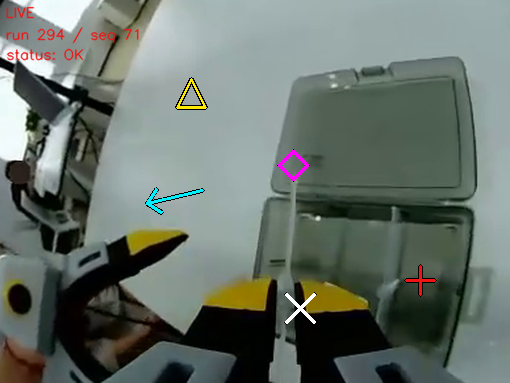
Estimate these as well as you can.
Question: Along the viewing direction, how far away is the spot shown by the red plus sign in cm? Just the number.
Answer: 17.9

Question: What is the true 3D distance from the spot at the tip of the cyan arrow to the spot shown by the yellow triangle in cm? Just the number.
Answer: 19.6

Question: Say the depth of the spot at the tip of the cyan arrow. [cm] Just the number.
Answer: 44.8

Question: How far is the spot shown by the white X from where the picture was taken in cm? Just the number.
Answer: 9.2

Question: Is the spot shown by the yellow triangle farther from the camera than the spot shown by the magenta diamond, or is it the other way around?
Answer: spot shown by the yellow triangle

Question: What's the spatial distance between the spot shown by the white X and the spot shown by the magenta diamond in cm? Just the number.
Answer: 16.3

